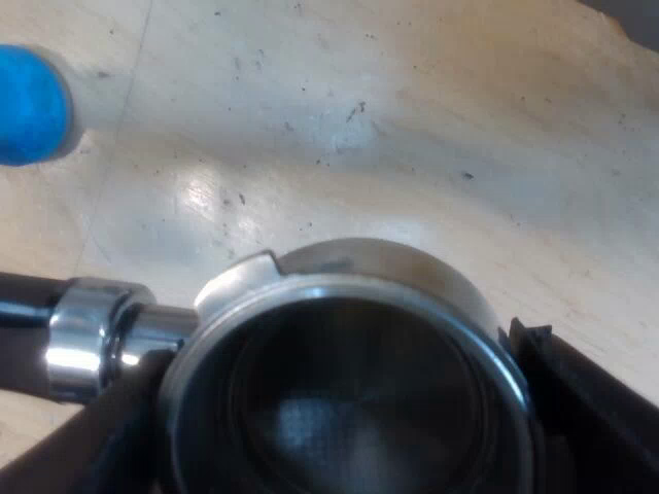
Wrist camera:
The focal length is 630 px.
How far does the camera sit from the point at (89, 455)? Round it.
8cm
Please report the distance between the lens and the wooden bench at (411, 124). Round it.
26cm
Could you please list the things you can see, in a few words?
Portafilter, blue object, table, dark gripper fingers
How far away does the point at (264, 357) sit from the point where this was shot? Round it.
13cm
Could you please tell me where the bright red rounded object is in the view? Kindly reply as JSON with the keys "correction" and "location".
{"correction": "The rounded object is blue, not red", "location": "upper left edge"}
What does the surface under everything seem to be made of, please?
It seems to be made of pale wood.
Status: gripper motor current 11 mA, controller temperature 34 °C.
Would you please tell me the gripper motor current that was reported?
The reported gripper motor current is 11 mA.
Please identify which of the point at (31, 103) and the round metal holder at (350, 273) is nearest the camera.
the round metal holder
